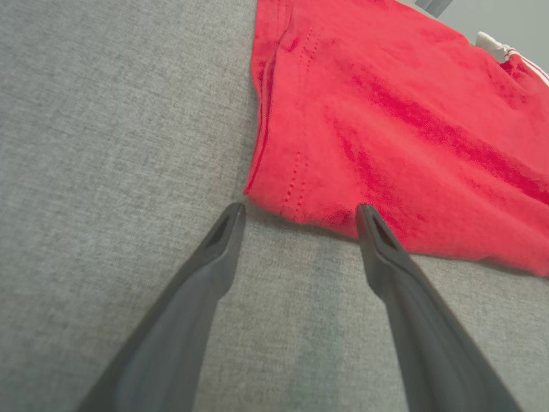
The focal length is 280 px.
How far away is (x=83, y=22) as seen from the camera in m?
0.112

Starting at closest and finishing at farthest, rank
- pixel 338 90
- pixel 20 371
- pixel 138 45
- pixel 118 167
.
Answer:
pixel 20 371, pixel 118 167, pixel 138 45, pixel 338 90

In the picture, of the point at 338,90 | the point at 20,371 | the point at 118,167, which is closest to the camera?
the point at 20,371

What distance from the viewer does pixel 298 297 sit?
4.02 inches

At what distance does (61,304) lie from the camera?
0.080 m

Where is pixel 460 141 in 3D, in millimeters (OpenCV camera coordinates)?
(107, -37, 151)

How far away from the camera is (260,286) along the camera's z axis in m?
0.099

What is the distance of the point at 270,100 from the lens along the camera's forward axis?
0.121 metres

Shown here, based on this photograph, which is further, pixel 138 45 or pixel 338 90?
pixel 338 90

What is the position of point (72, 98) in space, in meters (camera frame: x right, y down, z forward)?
(-0.072, -0.038, 0.099)

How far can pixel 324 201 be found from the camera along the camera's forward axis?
110 mm

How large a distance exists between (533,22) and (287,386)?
0.789 meters

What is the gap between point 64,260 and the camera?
0.083m

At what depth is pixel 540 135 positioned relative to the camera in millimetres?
195

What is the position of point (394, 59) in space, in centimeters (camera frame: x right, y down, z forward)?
(7.7, -9.4, 17.0)

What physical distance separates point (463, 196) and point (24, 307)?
0.565 ft

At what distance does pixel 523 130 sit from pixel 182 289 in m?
0.253

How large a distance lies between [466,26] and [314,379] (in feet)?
2.375

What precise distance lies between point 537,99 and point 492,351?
0.713ft

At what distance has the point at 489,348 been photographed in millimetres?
119

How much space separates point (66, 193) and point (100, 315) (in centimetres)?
3.9

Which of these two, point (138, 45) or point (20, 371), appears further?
point (138, 45)

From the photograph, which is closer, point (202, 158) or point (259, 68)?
point (202, 158)
